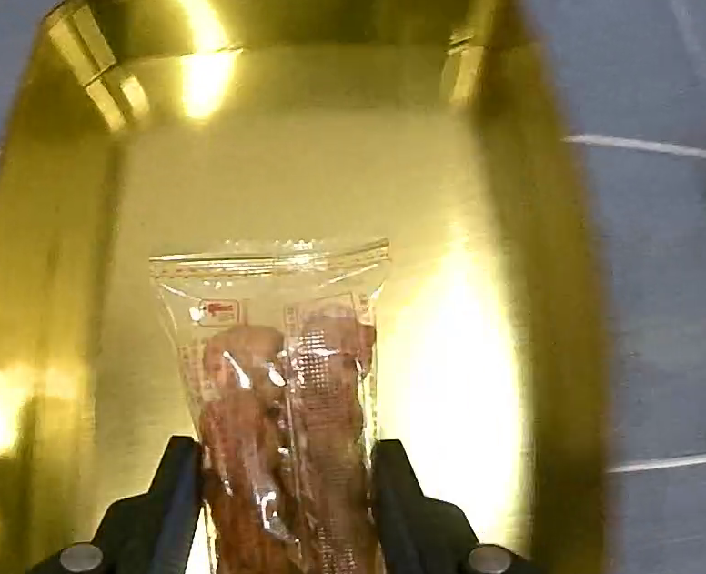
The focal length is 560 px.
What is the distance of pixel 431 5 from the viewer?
0.648ft

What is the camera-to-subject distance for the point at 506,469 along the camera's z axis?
170 mm

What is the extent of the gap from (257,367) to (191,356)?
16mm

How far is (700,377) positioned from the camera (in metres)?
0.179

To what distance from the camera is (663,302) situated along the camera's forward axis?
0.618 feet

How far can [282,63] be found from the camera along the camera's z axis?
217 millimetres

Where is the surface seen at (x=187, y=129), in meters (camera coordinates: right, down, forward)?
(-0.064, -0.063, 0.207)

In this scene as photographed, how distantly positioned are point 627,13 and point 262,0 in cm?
18.1

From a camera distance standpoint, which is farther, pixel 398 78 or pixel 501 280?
pixel 398 78

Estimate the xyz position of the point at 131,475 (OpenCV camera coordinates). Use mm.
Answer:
(-72, 63, 168)

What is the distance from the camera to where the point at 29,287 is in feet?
0.542

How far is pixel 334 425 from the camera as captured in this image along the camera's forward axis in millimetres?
114

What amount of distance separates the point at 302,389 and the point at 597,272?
84mm

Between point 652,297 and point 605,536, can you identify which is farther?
point 652,297

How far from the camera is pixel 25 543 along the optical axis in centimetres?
14.5

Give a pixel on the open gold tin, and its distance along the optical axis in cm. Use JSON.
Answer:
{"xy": [41, 238], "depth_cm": 17.3}
